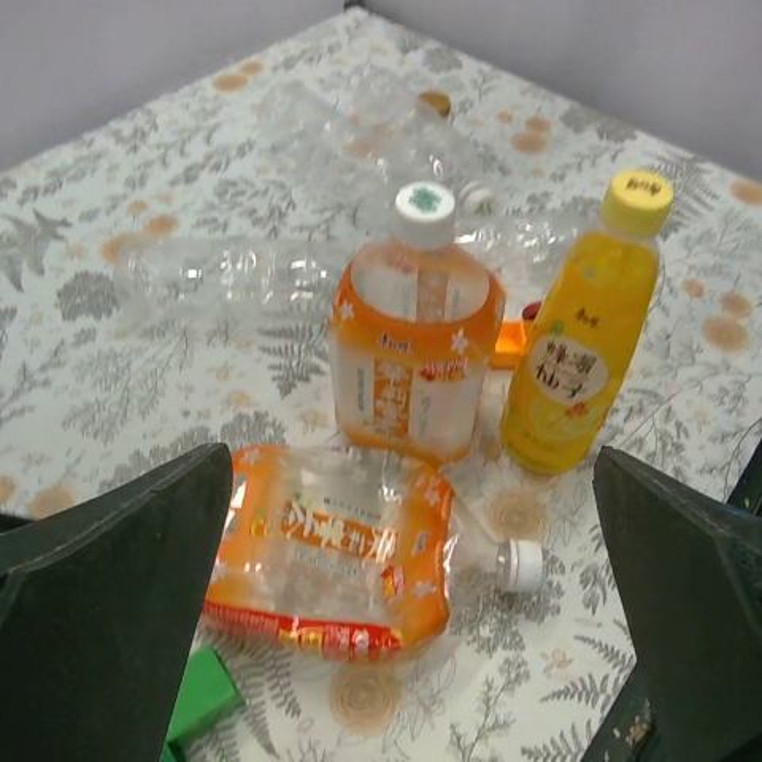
Width of the white cap at <426, 205> please. No need to be exact.
Answer:
roughly 1 in
Width of the yellow cap at <638, 199> please. No need to be exact.
Answer:
roughly 1 in
Width of the yellow bottle please. No need to be exact.
Answer:
roughly 2 in
Report the depth value at the yellow cap at <638, 199>. No need to be exact.
Answer:
roughly 11 in
please estimate depth for the white cap at <426, 205>
No need to be exact.
Answer:
roughly 12 in
